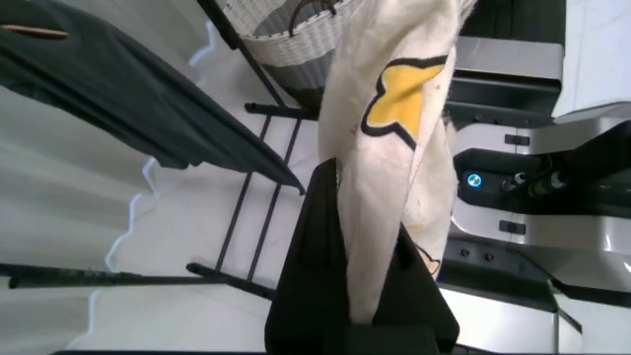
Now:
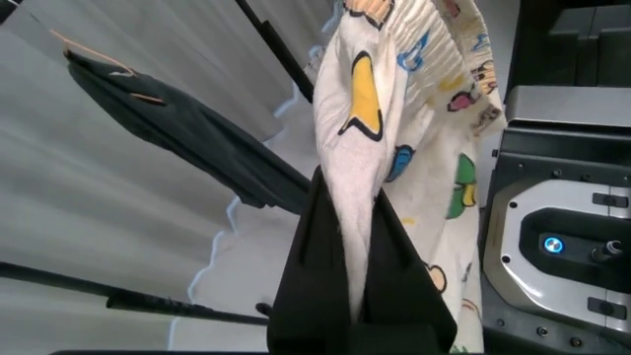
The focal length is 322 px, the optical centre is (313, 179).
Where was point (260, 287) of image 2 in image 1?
[191, 249]
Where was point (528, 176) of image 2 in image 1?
[456, 120]
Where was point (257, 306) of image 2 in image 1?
[188, 266]
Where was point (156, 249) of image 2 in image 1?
[60, 219]
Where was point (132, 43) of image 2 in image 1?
out of view
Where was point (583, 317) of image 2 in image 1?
[495, 236]
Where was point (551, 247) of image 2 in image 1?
[473, 182]
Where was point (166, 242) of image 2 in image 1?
[71, 210]
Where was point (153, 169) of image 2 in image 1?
[43, 126]
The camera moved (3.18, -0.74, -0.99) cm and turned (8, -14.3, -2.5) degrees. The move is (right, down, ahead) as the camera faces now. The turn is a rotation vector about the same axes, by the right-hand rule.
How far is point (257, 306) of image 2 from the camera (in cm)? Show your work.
In image 1: (188, 266)
Lens distortion: small
With the camera's turn undone = (188, 266) rotated by (-8, 14.3, 2.5) degrees = (266, 305)
Shift in x = 266 - 257 = 9 px, too small to triangulate
Depth by eye ≈ 129.0 cm
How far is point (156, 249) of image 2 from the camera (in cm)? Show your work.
In image 1: (60, 219)
Lens distortion: small
With the camera's turn undone = (60, 219) rotated by (-8, 14.3, 2.5) degrees = (165, 249)
Shift in x = 165 - 156 = 9 px, too small to triangulate
Depth by eye ≈ 131.5 cm
